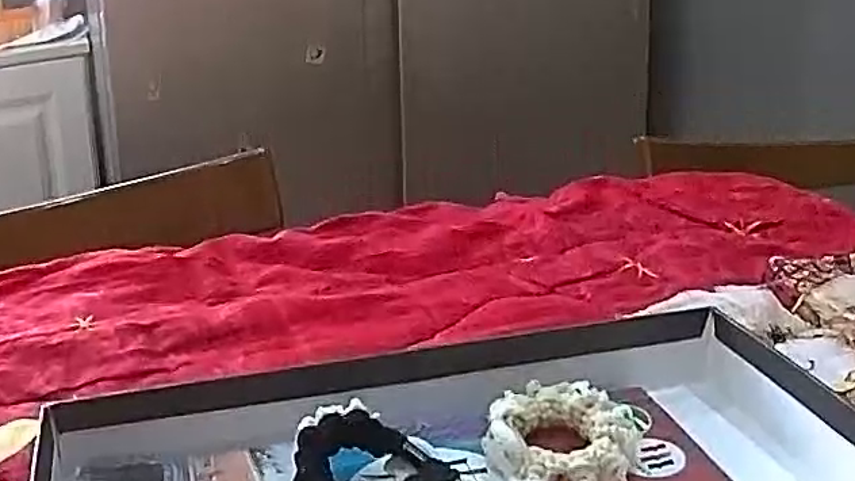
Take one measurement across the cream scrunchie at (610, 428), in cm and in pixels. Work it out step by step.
Physical size ≈ 6.5 cm
Edge pixels: (487, 431), (640, 443)
Apparent size = sqrt((640 - 487)^2 + (443 - 431)^2) = 153 px
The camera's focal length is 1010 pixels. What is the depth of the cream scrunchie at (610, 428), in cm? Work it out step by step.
Depth = focal length * physical size / apparent size = 1010 * 6.5 / 153 = 42.9 cm
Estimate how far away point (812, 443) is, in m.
0.41
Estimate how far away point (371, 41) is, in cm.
148.9
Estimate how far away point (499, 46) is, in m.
1.57
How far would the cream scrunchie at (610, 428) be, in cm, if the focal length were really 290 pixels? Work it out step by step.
Depth = focal length * physical size / apparent size = 290 * 6.5 / 153 = 12.3 cm
